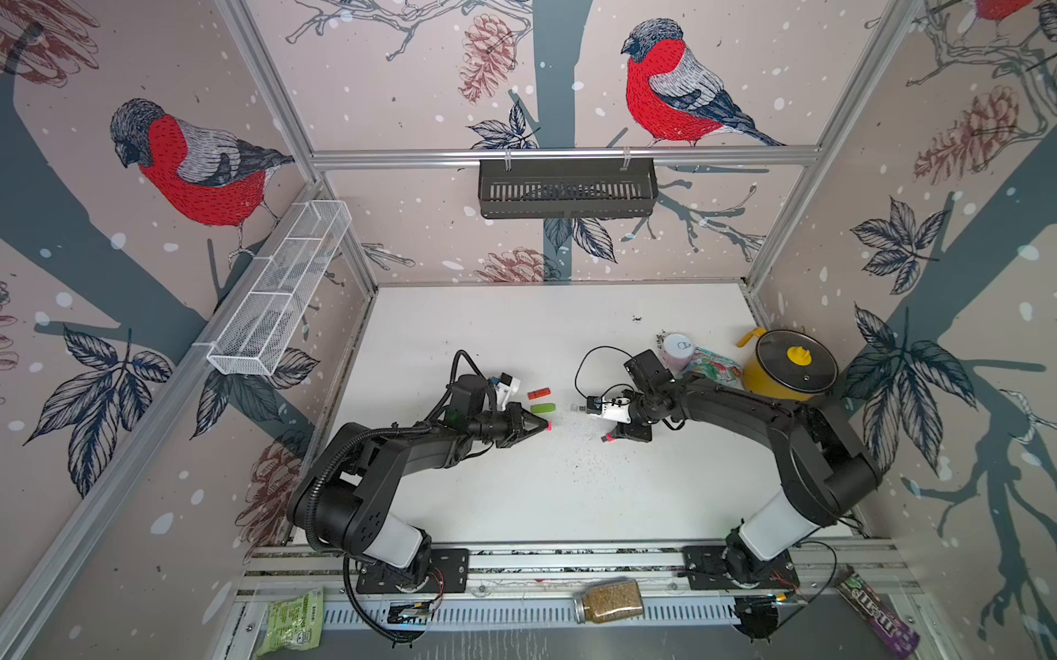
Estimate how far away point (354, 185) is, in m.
1.012
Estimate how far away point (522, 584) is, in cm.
73.5
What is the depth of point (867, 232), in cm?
79.6
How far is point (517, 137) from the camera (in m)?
0.946
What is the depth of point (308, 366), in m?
0.970
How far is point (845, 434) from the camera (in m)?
0.482
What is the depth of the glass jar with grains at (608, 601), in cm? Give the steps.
Edges: (573, 601), (643, 601)
Physical span: about 11.7 cm
Span in the image = 643 - 573 = 70 px
Focal length: about 400 px
Distance from the camera = focal length * physical span / span in the image = 400 * 11.7 / 70 = 66.9 cm
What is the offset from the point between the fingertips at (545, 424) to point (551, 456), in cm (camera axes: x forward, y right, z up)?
3.3, 1.4, -8.0
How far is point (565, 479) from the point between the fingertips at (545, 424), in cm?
12.7
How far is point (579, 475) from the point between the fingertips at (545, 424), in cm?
13.4
